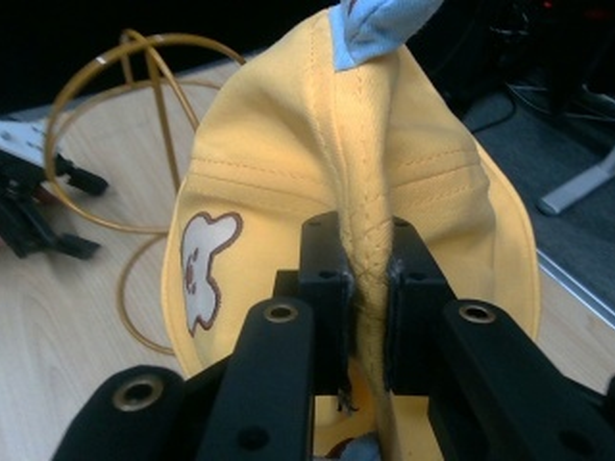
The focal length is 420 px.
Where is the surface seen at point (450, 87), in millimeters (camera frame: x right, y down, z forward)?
(541, -541, 1565)

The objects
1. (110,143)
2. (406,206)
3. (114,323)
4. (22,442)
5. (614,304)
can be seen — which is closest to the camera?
(406,206)

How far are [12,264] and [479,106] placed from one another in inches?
69.74

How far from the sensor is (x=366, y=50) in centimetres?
9.2

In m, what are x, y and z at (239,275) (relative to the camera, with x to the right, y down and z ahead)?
(-0.022, 0.015, 0.136)

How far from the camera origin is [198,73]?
2.212 feet

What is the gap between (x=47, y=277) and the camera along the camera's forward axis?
430 mm

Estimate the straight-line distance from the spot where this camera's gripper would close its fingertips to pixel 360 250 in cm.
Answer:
2.1

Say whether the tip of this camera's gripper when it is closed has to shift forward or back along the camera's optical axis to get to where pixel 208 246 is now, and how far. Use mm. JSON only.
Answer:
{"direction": "forward", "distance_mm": 35}

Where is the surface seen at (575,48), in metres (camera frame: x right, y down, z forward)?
(0.932, -0.631, 1.427)

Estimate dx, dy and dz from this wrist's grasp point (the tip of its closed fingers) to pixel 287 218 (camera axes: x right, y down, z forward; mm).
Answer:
(-17, -11, 26)

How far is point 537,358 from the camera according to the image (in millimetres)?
60

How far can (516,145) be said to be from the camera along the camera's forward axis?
160.7 cm

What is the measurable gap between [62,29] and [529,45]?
1.734 metres

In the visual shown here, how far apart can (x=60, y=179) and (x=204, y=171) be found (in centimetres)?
44.5

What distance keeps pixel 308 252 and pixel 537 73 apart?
88.10 inches

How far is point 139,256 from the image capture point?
0.452 metres

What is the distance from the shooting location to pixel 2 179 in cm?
38.7

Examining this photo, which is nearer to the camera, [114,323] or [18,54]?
[114,323]

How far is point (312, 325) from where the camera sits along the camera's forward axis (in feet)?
0.224

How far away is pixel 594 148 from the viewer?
5.311ft

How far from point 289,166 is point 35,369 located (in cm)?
36.4

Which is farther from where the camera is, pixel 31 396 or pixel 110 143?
pixel 110 143

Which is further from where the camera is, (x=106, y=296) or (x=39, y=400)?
(x=106, y=296)

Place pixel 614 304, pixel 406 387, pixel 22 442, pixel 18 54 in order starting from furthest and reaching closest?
pixel 18 54
pixel 614 304
pixel 22 442
pixel 406 387

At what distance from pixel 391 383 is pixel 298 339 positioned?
0.030 m

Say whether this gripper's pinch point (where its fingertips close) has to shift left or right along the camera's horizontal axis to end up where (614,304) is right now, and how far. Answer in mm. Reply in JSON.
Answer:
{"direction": "right", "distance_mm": 869}
